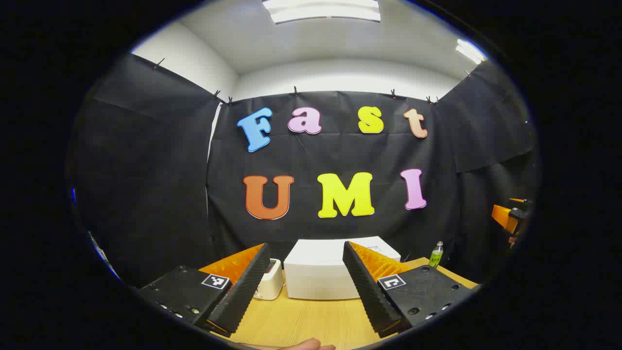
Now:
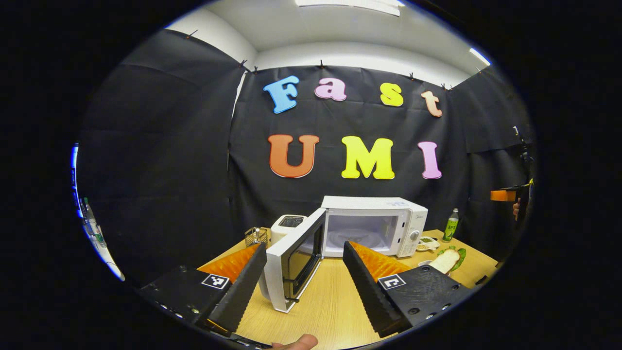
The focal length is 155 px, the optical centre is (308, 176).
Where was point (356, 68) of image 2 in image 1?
[332, 92]
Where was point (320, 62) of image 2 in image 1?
[294, 89]
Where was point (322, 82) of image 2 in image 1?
[296, 114]
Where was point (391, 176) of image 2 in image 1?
[371, 211]
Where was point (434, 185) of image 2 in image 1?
[419, 214]
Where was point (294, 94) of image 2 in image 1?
[267, 129]
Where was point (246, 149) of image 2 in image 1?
[223, 189]
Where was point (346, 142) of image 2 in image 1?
[322, 181]
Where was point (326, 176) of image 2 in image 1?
[302, 216]
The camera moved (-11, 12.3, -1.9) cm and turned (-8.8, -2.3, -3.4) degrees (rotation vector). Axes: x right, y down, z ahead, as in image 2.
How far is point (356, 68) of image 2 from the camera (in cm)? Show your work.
In image 1: (332, 92)
Lens distortion: too large to triangulate
Depth: about 84.5 cm
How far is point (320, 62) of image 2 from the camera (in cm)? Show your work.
In image 1: (294, 89)
Lens distortion: too large to triangulate
Depth: about 88.0 cm
